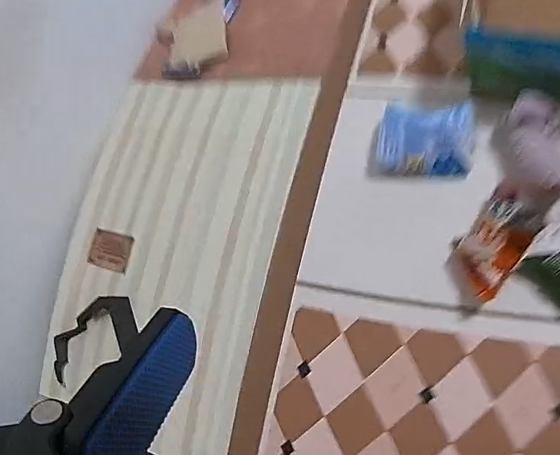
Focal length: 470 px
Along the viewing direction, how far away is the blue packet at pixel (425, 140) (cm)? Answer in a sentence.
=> The blue packet at pixel (425, 140) appears at a camera distance of 46.4 cm.
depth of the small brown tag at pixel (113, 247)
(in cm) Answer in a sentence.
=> From where the picture was taken, the small brown tag at pixel (113, 247) is about 62.5 cm away.
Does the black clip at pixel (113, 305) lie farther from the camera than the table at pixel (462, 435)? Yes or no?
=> yes
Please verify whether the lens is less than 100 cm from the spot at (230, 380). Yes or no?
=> yes
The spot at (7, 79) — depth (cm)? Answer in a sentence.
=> The camera sees the spot at (7, 79) at a depth of 51.9 cm.
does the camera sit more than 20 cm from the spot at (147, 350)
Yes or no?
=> no
